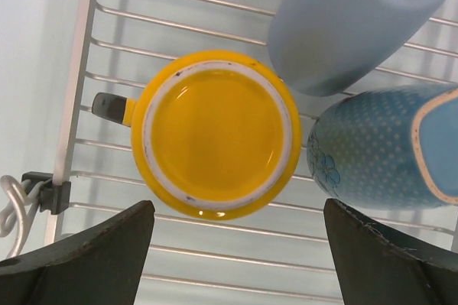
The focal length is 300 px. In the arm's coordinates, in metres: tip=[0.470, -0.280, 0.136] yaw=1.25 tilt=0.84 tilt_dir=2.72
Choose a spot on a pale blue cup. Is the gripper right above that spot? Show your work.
Pale blue cup: pixel (339, 31)
Where the gripper would land: (238, 206)
Error right in the image ≈ 0.050 m
Error up in the image ≈ 0.086 m
Image right, in the arm's axes = (cos(yaw), sin(yaw)) = (cos(1.25), sin(1.25)) = (0.315, 0.949)
Image up, in the arm's axes = (-sin(yaw), cos(yaw)) = (-0.949, 0.315)
Move = error right × image right + error up × image up = 0.050 × (0.315, 0.949) + 0.086 × (-0.949, 0.315) = (-0.066, 0.075) m
New position = tip + move = (0.470, -0.280) + (-0.066, 0.075) = (0.404, -0.205) m
Length of the move = √((-0.066)² + 0.075²) = 0.100 m
Lined up (within 0.02 m)? 0.100 ≥ 0.02, so no
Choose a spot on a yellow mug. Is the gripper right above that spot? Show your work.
Yellow mug: pixel (216, 134)
Where the gripper would land: (238, 206)
Error right in the image ≈ -0.010 m
Error up in the image ≈ 0.036 m
Image right, in the arm's axes = (cos(yaw), sin(yaw)) = (cos(1.25), sin(1.25)) = (0.315, 0.949)
Image up, in the arm's axes = (-sin(yaw), cos(yaw)) = (-0.949, 0.315)
Move = error right × image right + error up × image up = -0.010 × (0.315, 0.949) + 0.036 × (-0.949, 0.315) = (-0.037, 0.002) m
New position = tip + move = (0.470, -0.280) + (-0.037, 0.002) = (0.433, -0.278) m
Length of the move = √((-0.037)² + 0.002²) = 0.037 m
Lined up (within 0.02 m)? 0.037 ≥ 0.02, so no
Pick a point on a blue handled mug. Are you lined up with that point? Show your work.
Blue handled mug: pixel (377, 157)
Where the gripper would land: (238, 206)
Error right in the image ≈ 0.069 m
Error up in the image ≈ 0.023 m
Image right, in the arm's axes = (cos(yaw), sin(yaw)) = (cos(1.25), sin(1.25)) = (0.315, 0.949)
Image up, in the arm's axes = (-sin(yaw), cos(yaw)) = (-0.949, 0.315)
Move = error right × image right + error up × image up = 0.069 × (0.315, 0.949) + 0.023 × (-0.949, 0.315) = (0.000, 0.073) m
New position = tip + move = (0.470, -0.280) + (0.000, 0.073) = (0.470, -0.207) m
Length of the move = √(0.000² + 0.073²) = 0.073 m
Lined up (within 0.02 m)? 0.073 ≥ 0.02, so no
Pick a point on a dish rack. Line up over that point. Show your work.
Dish rack: pixel (224, 291)
Where the gripper would land: (238, 206)
Error right in the image ≈ -0.002 m
Error up in the image ≈ -0.102 m
Image right, in the arm's axes = (cos(yaw), sin(yaw)) = (cos(1.25), sin(1.25)) = (0.315, 0.949)
Image up, in the arm's axes = (-sin(yaw), cos(yaw)) = (-0.949, 0.315)
Move = error right × image right + error up × image up = -0.002 × (0.315, 0.949) + (-0.102) × (-0.949, 0.315) = (0.096, -0.034) m
New position = tip + move = (0.470, -0.280) + (0.096, -0.034) = (0.566, -0.314) m
Length of the move = √(0.096² + (-0.034)²) = 0.102 m
Lined up before the move (within 0.02 m)? 0.102 ≥ 0.02, so no
